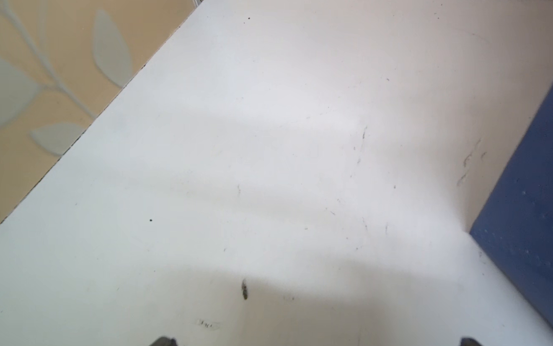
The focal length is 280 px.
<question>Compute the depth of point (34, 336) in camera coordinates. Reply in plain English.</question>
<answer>Point (34, 336) has a depth from the camera of 6.5 inches.</answer>
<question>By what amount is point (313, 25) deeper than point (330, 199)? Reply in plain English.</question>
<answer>The depth of point (313, 25) exceeds that of point (330, 199) by 5.0 inches.</answer>
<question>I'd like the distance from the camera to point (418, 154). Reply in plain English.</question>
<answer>The camera's distance to point (418, 154) comes out to 7.2 inches.</answer>
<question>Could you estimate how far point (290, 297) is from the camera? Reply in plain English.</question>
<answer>The camera sees point (290, 297) at a depth of 5.8 inches.</answer>
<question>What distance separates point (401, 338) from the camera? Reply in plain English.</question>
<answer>The camera is separated from point (401, 338) by 4.9 inches.</answer>
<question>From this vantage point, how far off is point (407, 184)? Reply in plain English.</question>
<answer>Relative to the camera, point (407, 184) sits at a depth of 6.7 inches.</answer>
